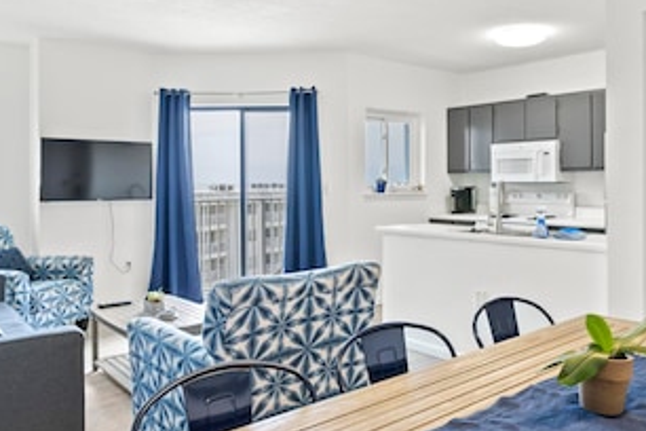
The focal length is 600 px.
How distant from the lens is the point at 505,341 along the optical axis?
2033 mm

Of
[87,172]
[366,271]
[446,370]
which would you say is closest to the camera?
[446,370]

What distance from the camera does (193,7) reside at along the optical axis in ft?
14.1

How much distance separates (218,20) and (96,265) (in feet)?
8.41

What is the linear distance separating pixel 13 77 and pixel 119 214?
153 cm

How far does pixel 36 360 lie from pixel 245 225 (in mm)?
3698

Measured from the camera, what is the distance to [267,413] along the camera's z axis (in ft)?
7.71

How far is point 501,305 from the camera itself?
2213 millimetres

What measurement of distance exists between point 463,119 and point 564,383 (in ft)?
18.0

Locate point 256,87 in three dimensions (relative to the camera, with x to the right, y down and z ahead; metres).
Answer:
(-0.61, -1.26, 5.86)

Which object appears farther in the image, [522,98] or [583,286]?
[522,98]

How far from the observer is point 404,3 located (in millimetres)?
4067

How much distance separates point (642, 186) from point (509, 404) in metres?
1.97

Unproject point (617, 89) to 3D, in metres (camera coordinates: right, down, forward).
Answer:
(1.56, -0.66, 2.96)

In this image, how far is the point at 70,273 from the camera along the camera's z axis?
4.83 metres

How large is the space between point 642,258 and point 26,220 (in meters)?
5.14

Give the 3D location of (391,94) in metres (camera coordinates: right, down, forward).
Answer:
(0.74, -1.28, 6.13)

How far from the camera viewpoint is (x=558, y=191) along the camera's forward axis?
19.4ft

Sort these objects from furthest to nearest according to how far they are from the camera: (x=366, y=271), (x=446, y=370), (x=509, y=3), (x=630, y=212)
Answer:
(x=509, y=3) → (x=630, y=212) → (x=366, y=271) → (x=446, y=370)

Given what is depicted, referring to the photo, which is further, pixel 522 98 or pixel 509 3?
pixel 522 98

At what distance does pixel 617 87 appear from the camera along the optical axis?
296cm

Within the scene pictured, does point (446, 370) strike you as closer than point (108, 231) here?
Yes

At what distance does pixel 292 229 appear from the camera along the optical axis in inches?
228
